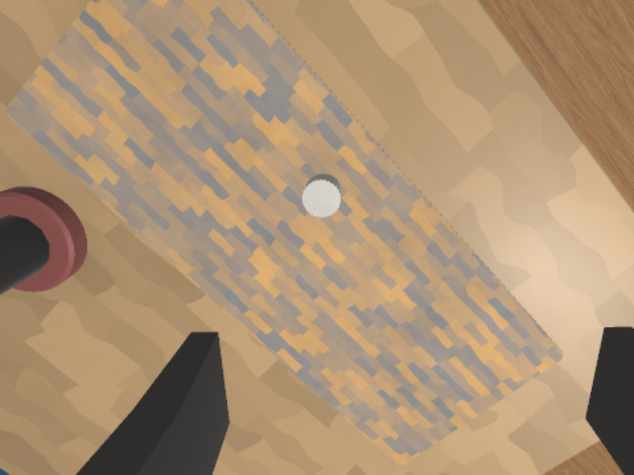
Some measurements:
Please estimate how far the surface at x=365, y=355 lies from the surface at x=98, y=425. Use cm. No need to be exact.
29 centimeters.
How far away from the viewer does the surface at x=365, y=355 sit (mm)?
429 millimeters.
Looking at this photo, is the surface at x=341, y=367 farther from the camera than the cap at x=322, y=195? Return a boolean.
True
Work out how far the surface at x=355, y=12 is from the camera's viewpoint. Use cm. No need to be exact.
33 centimeters.
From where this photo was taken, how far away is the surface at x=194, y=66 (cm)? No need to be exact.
36 centimeters.
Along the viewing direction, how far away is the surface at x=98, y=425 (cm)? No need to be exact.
49 centimeters.
